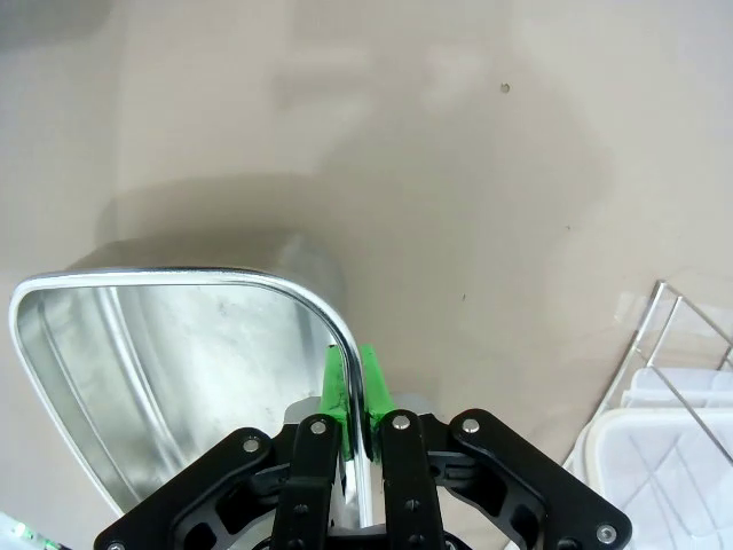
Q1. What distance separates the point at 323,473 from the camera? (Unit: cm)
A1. 8.7

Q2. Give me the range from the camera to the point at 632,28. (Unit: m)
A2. 0.120

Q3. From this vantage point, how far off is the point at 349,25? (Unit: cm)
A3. 13.0

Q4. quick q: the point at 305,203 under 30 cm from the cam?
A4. yes

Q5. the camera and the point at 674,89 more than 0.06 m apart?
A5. yes

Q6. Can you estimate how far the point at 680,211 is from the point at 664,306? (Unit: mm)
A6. 50

